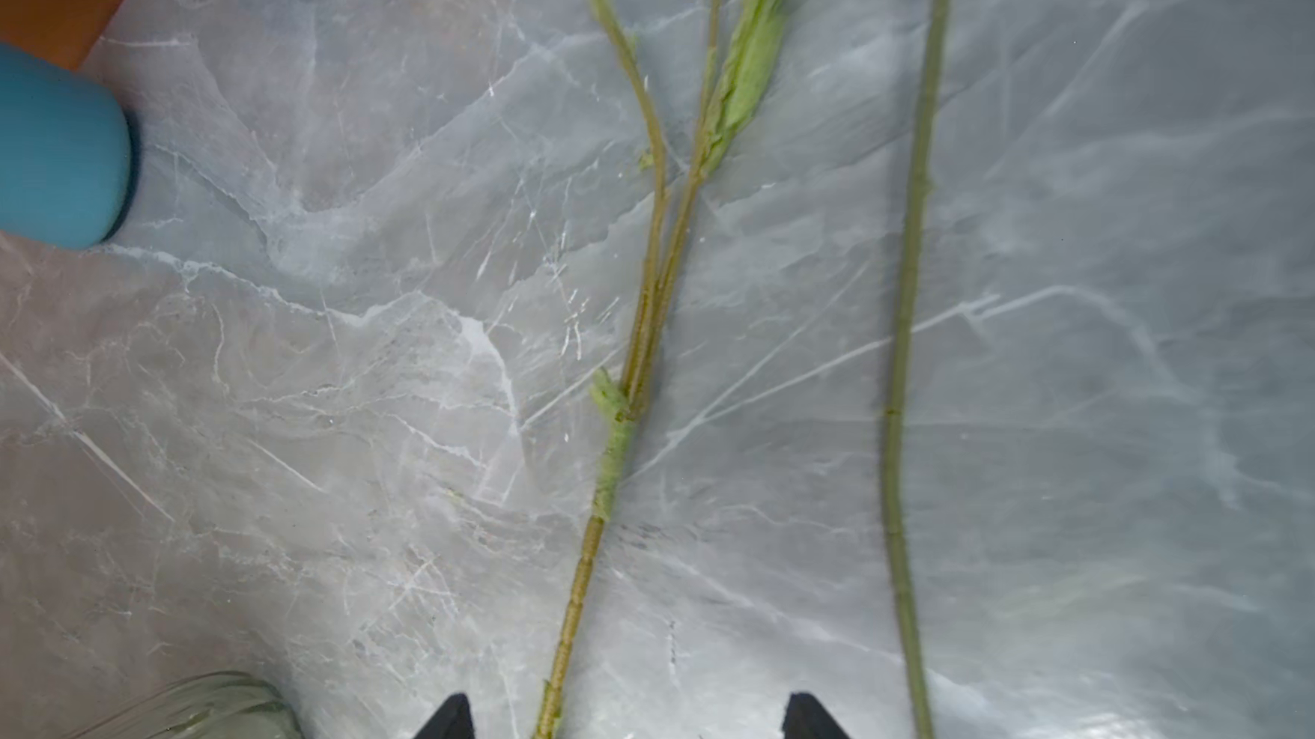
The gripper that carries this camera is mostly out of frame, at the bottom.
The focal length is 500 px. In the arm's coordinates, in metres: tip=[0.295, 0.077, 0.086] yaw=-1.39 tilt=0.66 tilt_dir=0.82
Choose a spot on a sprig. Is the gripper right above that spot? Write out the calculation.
Sprig: at (588, 557)
Spot straight below the gripper: (719, 609)
Gap right in the image: about -0.045 m
Gap up in the image: about 0.013 m
Image right, in the arm's axes = (cos(yaw), sin(yaw)) = (cos(-1.39), sin(-1.39)) = (0.180, -0.984)
Image up, in the arm's axes = (-sin(yaw), cos(yaw)) = (0.984, 0.180)
Move = gap right * image right + gap up * image up = -0.045 * (0.180, -0.984) + 0.013 * (0.984, 0.180) = (0.005, 0.047) m
Goal = tip + move = (0.295, 0.077) + (0.005, 0.047) = (0.300, 0.124) m
Distance to move = sqrt(0.005^2 + 0.047^2) = 0.047 m
Lined up (within 0.02 m)? 0.047 >= 0.02, so no
